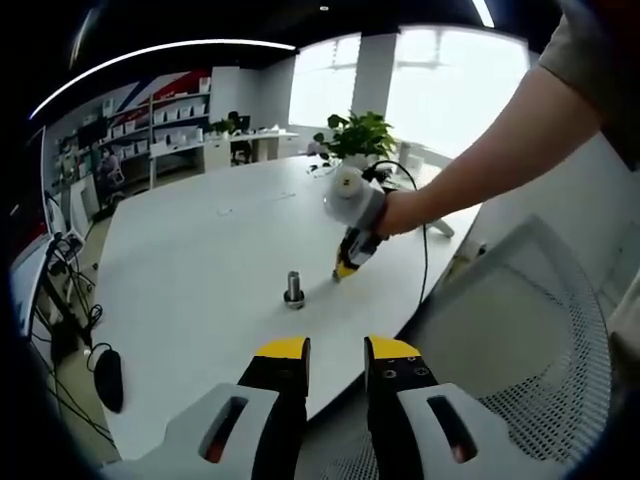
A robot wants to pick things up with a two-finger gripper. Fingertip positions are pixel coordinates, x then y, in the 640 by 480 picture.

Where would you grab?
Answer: [[283, 280], [305, 297]]

